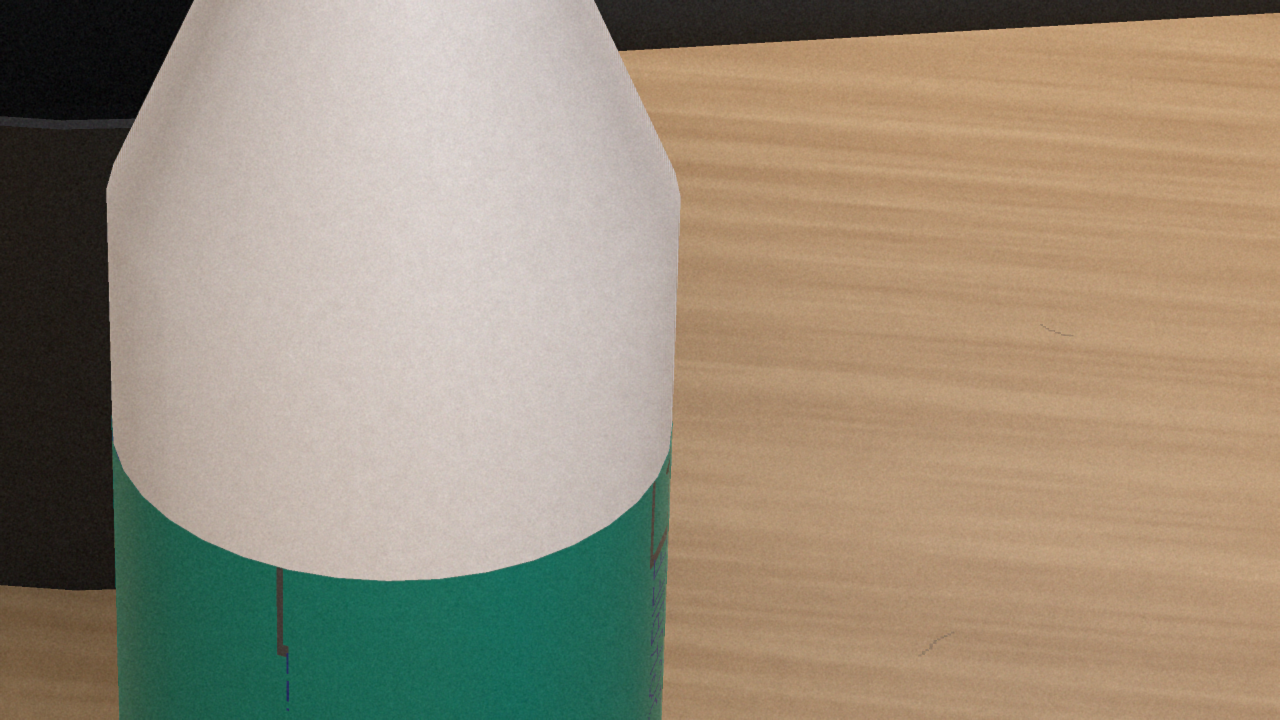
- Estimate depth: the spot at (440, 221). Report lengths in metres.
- roughly 0.726 meters
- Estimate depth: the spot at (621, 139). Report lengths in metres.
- roughly 0.743 meters
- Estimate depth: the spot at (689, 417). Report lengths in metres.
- roughly 1.055 meters
